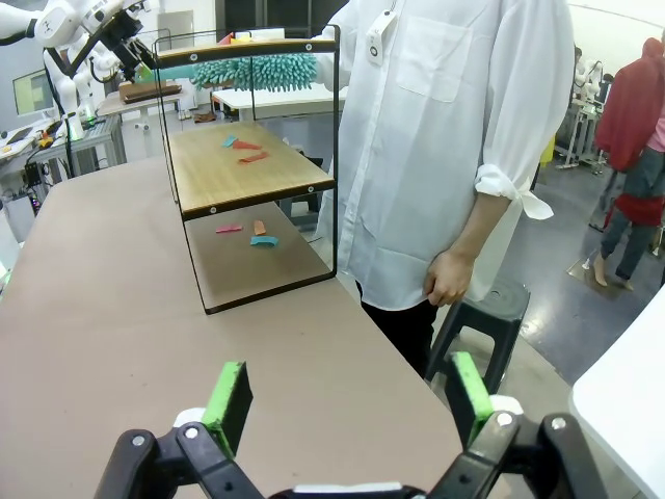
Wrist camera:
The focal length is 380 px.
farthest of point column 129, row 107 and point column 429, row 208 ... Point column 129, row 107.
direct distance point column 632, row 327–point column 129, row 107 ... 237 cm.
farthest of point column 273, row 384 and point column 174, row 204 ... Point column 174, row 204.
